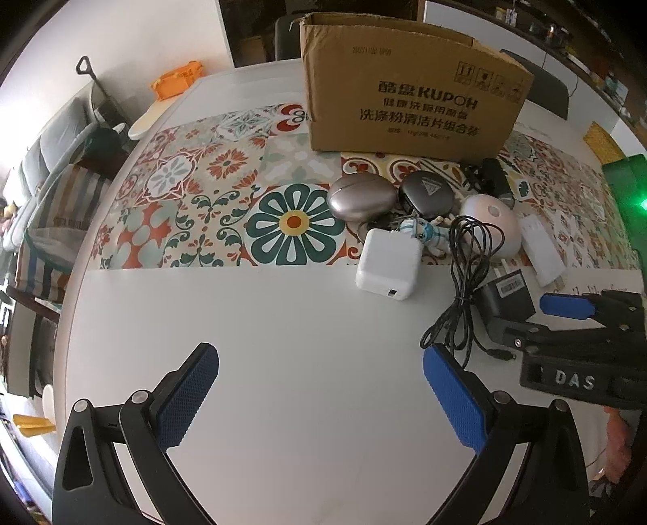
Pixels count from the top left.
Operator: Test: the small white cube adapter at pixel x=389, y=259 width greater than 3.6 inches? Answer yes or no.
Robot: No
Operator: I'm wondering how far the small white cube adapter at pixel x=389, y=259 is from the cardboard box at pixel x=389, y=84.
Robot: 6.2 inches
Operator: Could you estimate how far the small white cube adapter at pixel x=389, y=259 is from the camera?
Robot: 6.7 inches
